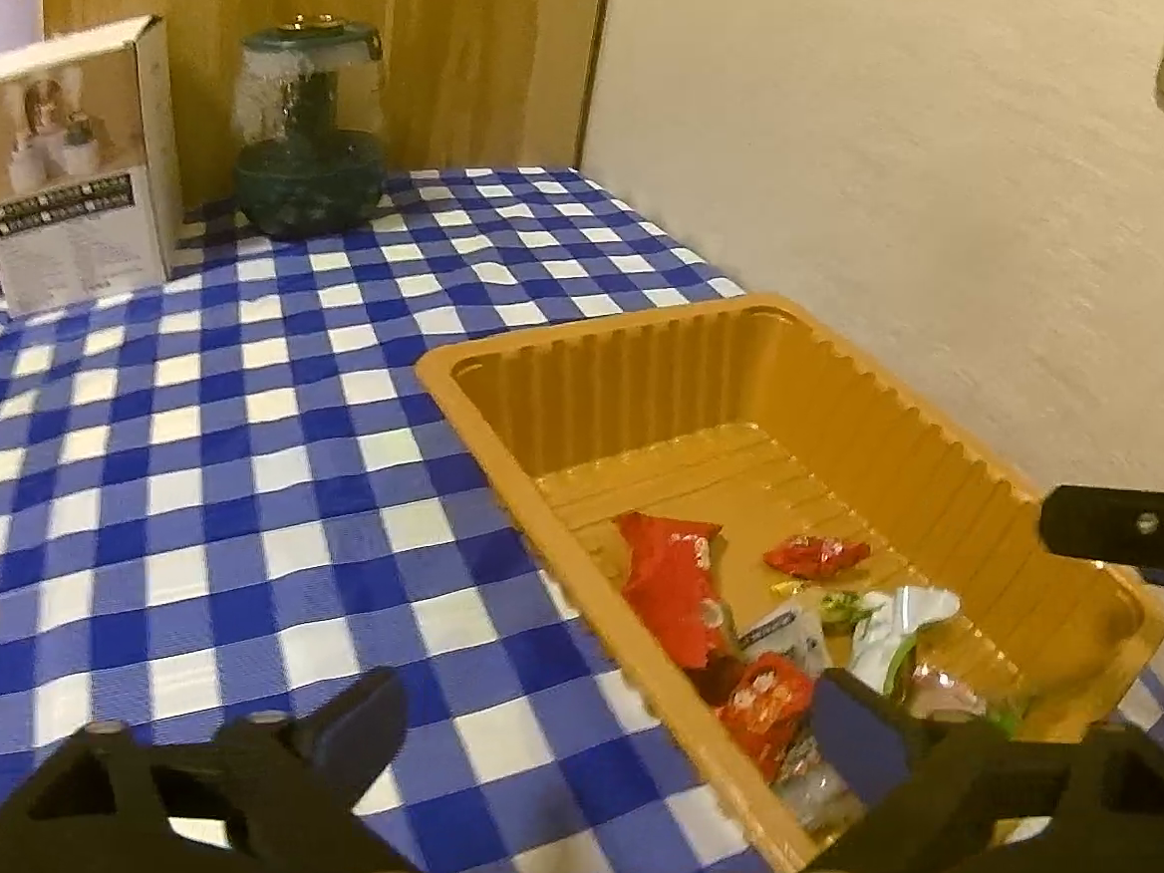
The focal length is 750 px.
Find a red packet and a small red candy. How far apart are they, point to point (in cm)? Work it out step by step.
Red packet: at (672, 580), depth ≈ 24.4 cm
Small red candy: at (816, 555), depth ≈ 31.9 cm
Offset across the image ≈ 7.1 cm
Depth offset = 31.9 - 24.4 = 7.5 cm
Distance = √(offset across the image² + depth offset²) = √(7.1² + 7.5²) = 10.3 cm
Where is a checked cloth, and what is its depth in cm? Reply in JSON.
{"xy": [134, 485], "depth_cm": 30.9}
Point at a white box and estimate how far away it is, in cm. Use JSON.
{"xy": [79, 166], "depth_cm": 36.2}
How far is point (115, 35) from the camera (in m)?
0.341
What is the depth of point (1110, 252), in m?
0.290
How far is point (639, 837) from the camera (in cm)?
22.7
